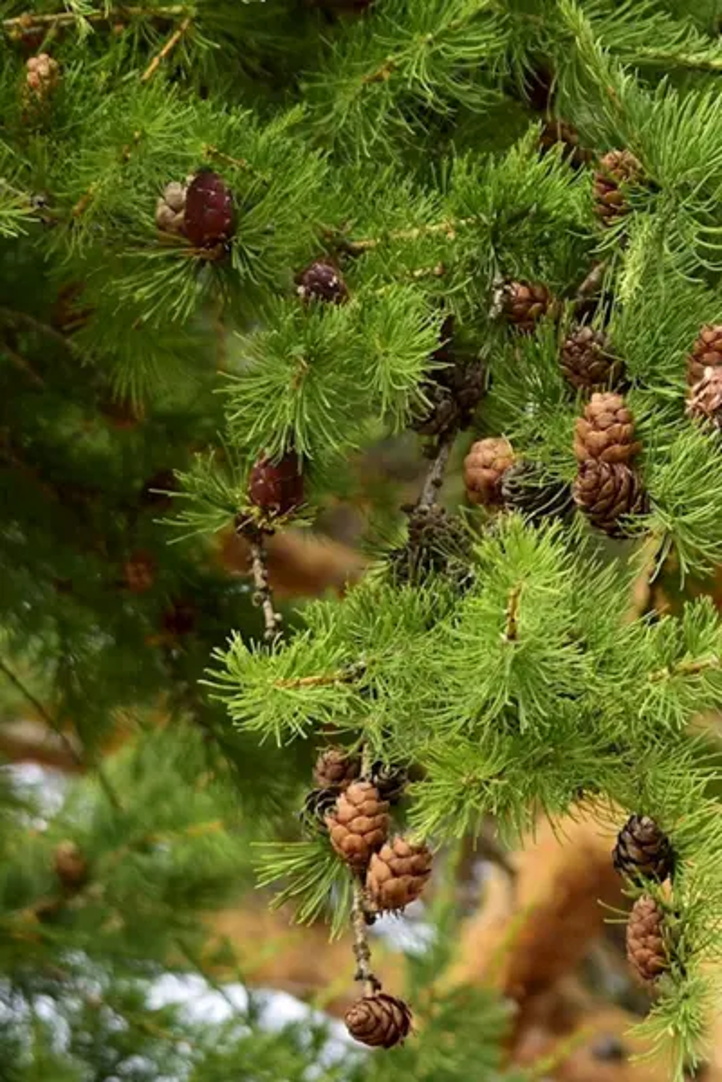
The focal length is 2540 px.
Prompt: Tell me the distance between the camera and the twig seen at (361, 944).
Response: 32.2 in

Prompt: dist the cone cluster seen at (607, 464) to the twig seen at (361, 944)?
Response: 6.8 in

Prompt: Camera distance of the conifer branch seen at (264, 586)?
Response: 35.0 in

Prompt: So how far is the conifer branch seen at (264, 586) from the brown pine cone seen at (358, 825)?
Response: 4.3 in

Prompt: Next: the surface at (565, 118) or the brown pine cone seen at (358, 825), which is closer to the camera?
Response: the brown pine cone seen at (358, 825)

Prompt: I need the actual distance from the surface at (111, 132) to the surface at (565, 118), not the on-screen one.
Response: 7.8 in

